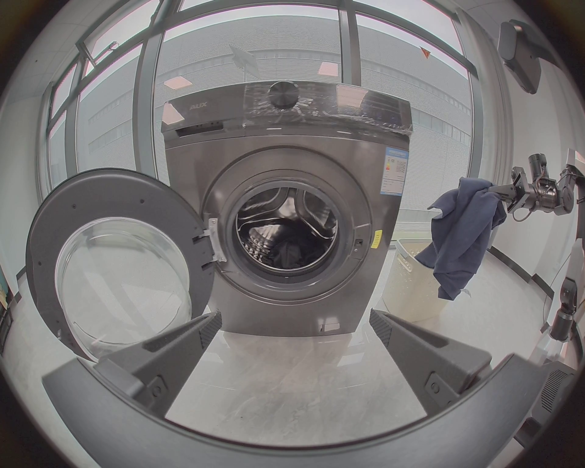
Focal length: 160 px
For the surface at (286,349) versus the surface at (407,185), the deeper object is the surface at (407,185).
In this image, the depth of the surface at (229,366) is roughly 45.6 centimetres.
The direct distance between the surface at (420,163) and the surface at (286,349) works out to 158.2 centimetres.
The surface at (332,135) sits 28.5 centimetres from the camera.
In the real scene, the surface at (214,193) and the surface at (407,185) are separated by 141.2 centimetres, point to point.
